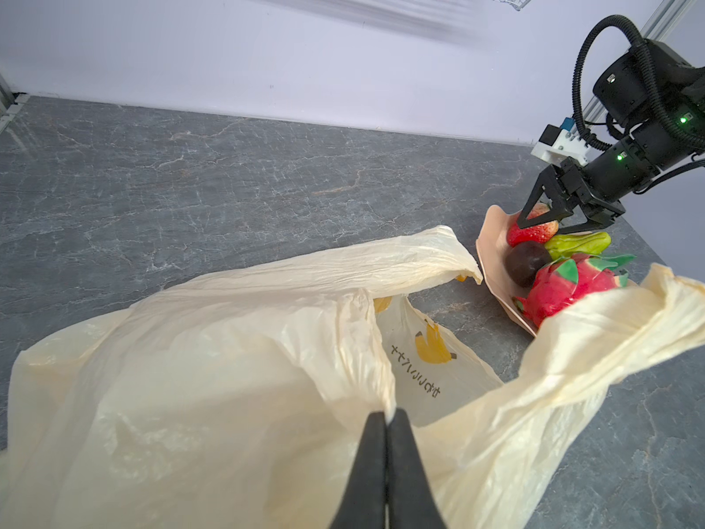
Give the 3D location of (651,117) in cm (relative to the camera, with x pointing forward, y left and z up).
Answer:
(30.1, -33.5, 15.4)

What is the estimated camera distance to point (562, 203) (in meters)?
0.35

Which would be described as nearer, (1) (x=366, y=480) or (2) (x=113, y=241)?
(1) (x=366, y=480)

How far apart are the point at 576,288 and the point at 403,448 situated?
0.36 meters

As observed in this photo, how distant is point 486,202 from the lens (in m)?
0.56

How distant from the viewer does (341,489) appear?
0.362ft

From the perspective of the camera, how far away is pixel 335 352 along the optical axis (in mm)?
108

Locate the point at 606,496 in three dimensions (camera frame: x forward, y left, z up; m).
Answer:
(0.298, -0.275, -0.234)

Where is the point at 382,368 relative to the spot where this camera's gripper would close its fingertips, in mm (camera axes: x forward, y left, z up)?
(1, -2, 19)

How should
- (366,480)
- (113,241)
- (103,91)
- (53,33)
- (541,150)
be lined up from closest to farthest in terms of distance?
(366,480) < (113,241) < (541,150) < (53,33) < (103,91)

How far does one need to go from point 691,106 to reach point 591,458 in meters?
0.37

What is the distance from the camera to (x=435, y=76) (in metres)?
0.60

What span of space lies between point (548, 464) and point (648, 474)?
0.39m

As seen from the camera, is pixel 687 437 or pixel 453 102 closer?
pixel 687 437

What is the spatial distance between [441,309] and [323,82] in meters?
0.46

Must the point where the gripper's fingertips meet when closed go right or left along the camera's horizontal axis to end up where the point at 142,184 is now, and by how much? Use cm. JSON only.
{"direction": "left", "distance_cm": 29.3}

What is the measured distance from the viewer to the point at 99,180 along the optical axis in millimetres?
426

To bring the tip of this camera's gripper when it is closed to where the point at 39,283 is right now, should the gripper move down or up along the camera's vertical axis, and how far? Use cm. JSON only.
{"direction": "up", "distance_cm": 3.2}

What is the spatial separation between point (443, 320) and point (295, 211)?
26.0 centimetres

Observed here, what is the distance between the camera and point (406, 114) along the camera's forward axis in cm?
64.7

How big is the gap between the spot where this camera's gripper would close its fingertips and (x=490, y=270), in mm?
379

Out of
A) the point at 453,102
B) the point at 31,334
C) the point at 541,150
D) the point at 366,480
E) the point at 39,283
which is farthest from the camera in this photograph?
the point at 453,102

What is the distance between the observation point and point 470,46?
574 mm

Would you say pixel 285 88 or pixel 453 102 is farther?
pixel 453 102

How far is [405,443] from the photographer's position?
3.04 inches

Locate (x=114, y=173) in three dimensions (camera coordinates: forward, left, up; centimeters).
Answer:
(43.7, 32.2, 11.6)

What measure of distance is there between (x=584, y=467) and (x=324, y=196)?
47.1cm
